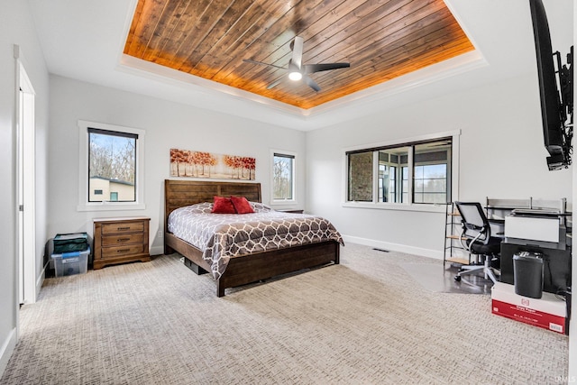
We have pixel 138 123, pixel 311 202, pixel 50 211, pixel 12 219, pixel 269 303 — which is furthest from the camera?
pixel 311 202

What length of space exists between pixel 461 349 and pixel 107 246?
4.28 meters

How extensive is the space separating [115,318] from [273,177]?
4.32 meters

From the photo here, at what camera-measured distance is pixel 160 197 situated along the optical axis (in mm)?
4598

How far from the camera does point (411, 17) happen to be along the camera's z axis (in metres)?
2.75

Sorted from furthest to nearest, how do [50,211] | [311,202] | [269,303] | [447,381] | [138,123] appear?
1. [311,202]
2. [138,123]
3. [50,211]
4. [269,303]
5. [447,381]

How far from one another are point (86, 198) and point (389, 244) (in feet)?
16.9

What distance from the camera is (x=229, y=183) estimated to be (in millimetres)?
5320

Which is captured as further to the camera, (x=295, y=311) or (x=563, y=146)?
(x=295, y=311)

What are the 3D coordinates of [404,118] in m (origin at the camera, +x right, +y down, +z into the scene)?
(2.12, -1.35, 4.77)

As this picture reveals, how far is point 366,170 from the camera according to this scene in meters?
5.52

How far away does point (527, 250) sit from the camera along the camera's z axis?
247 centimetres

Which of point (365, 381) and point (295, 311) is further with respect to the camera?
point (295, 311)

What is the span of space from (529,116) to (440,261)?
2.35 m

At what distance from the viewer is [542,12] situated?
5.11 ft

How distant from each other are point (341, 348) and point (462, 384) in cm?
73

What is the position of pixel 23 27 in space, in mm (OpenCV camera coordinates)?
(-2212, -1379, 2178)

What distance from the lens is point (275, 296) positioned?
9.09 feet

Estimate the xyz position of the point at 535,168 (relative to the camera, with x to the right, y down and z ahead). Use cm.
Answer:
(324, -32, 341)

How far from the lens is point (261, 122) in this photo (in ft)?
19.6

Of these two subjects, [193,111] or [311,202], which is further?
[311,202]

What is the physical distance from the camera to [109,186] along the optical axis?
13.8ft

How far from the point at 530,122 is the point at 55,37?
581 centimetres
